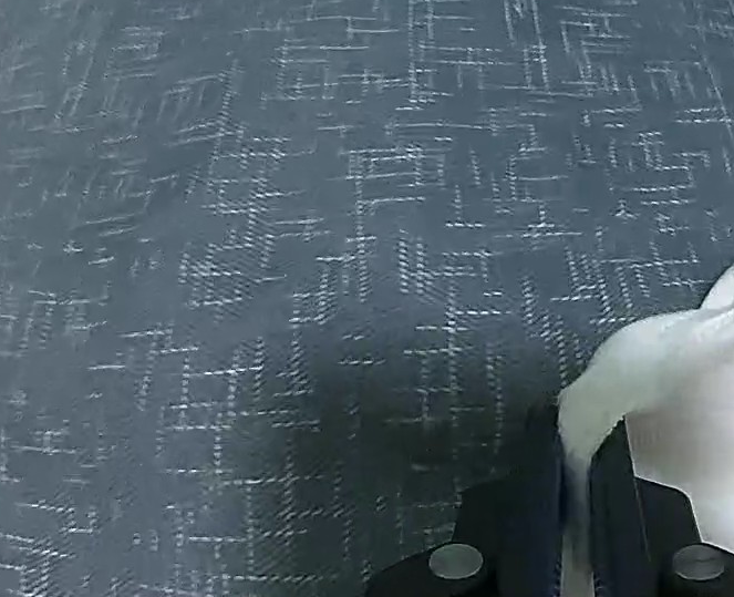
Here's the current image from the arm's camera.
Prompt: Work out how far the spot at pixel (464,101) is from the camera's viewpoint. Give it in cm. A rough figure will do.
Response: Estimated at 18 centimeters.

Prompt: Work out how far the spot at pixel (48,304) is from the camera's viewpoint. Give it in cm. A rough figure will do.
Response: Estimated at 16 centimeters.

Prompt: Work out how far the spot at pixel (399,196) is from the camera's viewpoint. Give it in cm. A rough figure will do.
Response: Estimated at 16 centimeters.

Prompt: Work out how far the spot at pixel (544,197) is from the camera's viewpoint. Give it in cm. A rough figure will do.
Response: Estimated at 16 centimeters.

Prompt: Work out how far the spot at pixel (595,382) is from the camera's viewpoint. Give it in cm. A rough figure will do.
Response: Estimated at 13 centimeters.

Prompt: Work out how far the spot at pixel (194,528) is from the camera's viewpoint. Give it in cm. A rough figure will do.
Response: Estimated at 13 centimeters.

